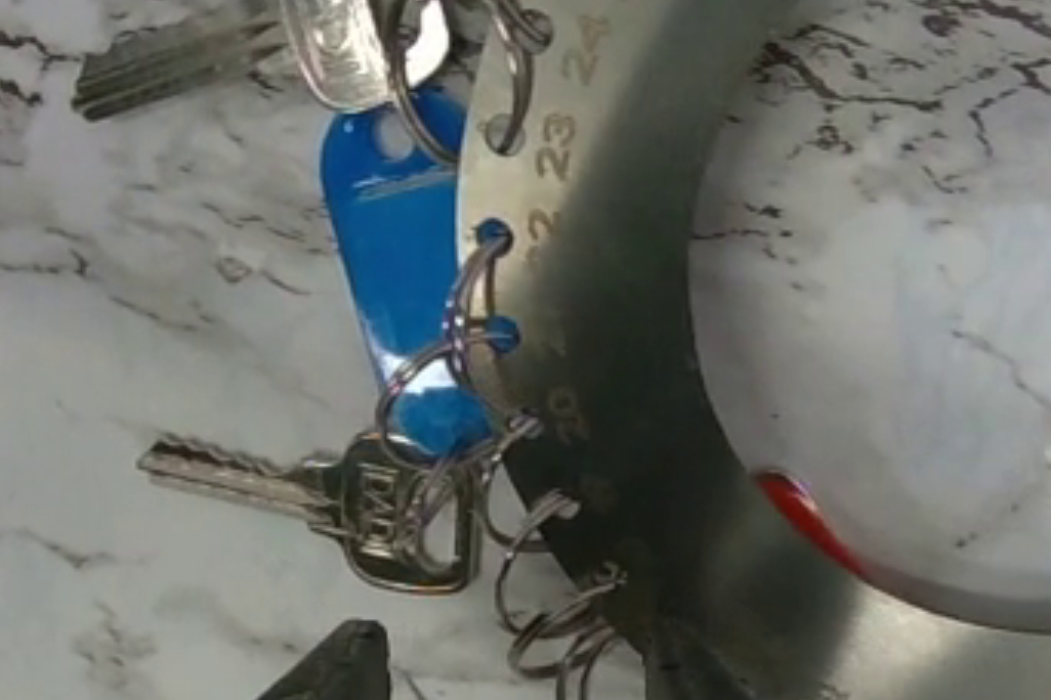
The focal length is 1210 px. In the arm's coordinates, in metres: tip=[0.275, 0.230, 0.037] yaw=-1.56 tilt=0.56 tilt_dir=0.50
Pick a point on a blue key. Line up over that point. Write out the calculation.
Blue key: pixel (391, 204)
Spot straight below the gripper: (564, 568)
Gap right in the image ≈ -0.020 m
Gap up in the image ≈ 0.051 m
Image right, in the arm's axes = (cos(yaw), sin(yaw)) = (cos(-1.56), sin(-1.56)) = (0.011, -1.000)
Image up, in the arm's axes = (-sin(yaw), cos(yaw)) = (1.000, 0.011)
Move = gap right × image right + gap up × image up = -0.020 × (0.011, -1.000) + 0.051 × (1.000, 0.011) = (0.051, 0.021) m
Target = tip + move = (0.275, 0.230) + (0.051, 0.021) = (0.326, 0.251) m
Length of the move = √(0.051² + 0.021²) = 0.055 m
Lined up to begin with (within 0.02 m)? 0.055 ≥ 0.02, so no
